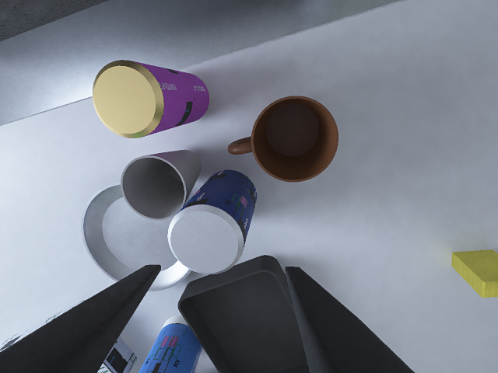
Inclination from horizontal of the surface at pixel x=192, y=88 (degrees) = 90°
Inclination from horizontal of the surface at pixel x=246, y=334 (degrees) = 0°
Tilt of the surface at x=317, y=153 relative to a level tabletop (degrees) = 84°
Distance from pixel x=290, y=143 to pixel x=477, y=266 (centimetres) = 24 cm
